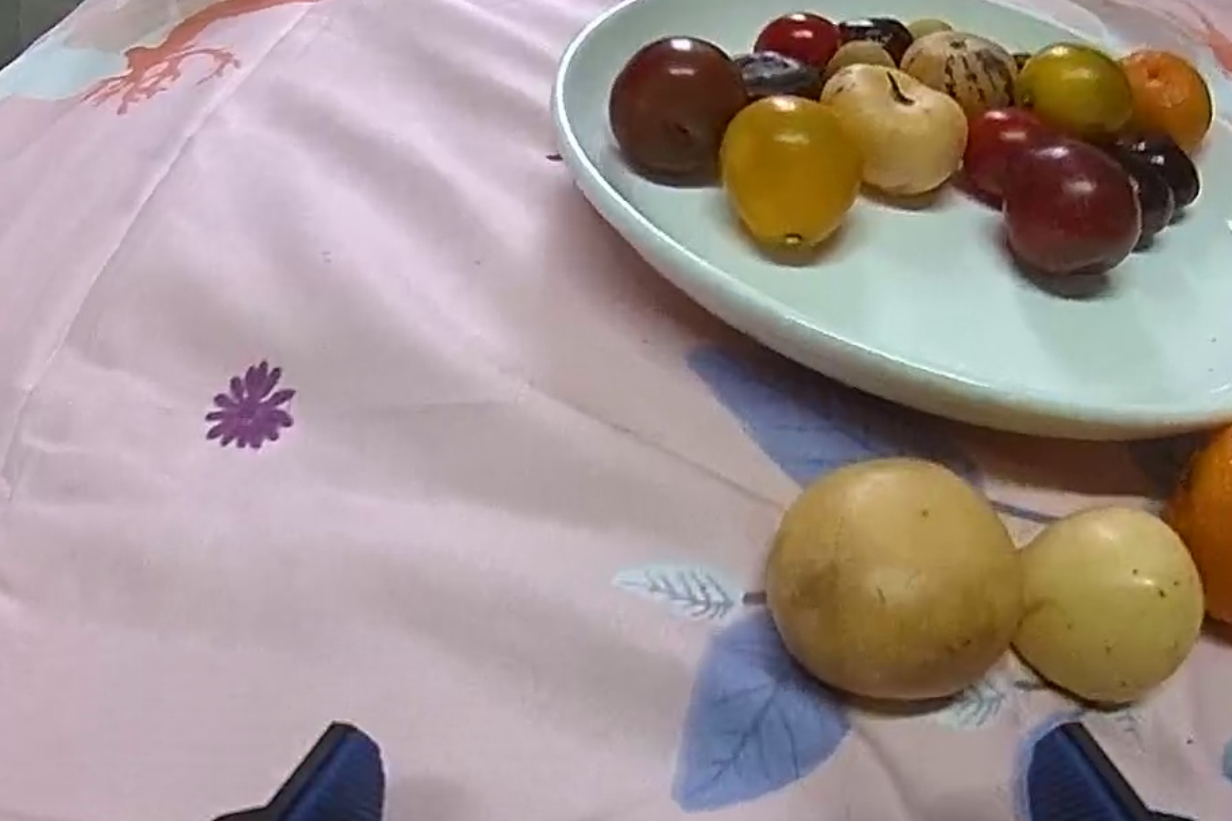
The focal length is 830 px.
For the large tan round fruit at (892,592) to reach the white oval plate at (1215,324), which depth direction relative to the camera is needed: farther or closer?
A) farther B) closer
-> A) farther
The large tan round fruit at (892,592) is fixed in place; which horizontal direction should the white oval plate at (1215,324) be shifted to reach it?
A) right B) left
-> B) left
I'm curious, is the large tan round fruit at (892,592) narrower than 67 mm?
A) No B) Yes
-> B) Yes
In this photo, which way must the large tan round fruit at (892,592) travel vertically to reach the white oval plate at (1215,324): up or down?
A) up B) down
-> A) up
